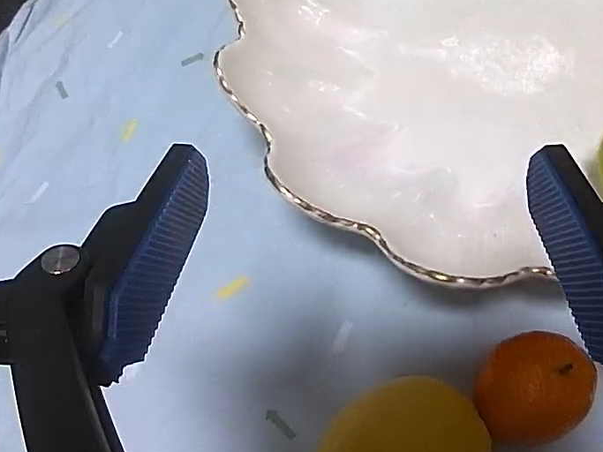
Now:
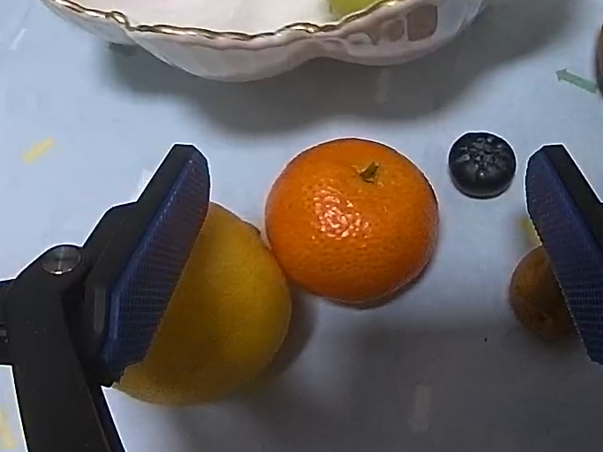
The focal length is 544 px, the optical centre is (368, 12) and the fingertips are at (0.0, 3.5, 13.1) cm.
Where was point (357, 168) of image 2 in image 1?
[558, 364]
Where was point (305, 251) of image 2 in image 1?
[510, 421]
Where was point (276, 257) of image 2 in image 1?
[484, 420]
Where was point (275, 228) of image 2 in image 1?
[488, 401]
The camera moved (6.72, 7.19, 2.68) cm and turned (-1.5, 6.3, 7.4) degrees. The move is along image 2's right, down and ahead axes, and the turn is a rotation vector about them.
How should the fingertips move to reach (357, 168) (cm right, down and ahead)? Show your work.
Same point in image 1: (558, 364)
Lens distortion: too large to triangulate
Depth by eye: about 13.8 cm
Right of the camera = (x - centre x) * depth / focal length = (357 - 368) * 13.8 / 544 = -0.3 cm
Down from the camera = (y - centre y) * depth / focal length = (168 - 12) * 13.8 / 544 = 4.0 cm
From the fingertips = (right, down, depth) - fingertips = (-0.3, 4.0, 13.8) - (0.0, 3.5, 13.1) = (-0.3, 0.5, 0.7) cm
If I closed now, would that point be between the fingertips? maybe
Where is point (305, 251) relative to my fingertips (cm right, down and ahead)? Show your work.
Same point in image 1: (510, 421)
Lens distortion: too large to triangulate
Depth by eye: about 12.8 cm
Right of the camera: about -1.6 cm
Down from the camera: about 6.1 cm
From the fingertips = (right, down, depth) - fingertips = (-1.6, 6.1, 12.8) - (0.0, 3.5, 13.1) = (-1.6, 2.6, -0.3) cm
If I closed now, would that point be between the fingertips? no
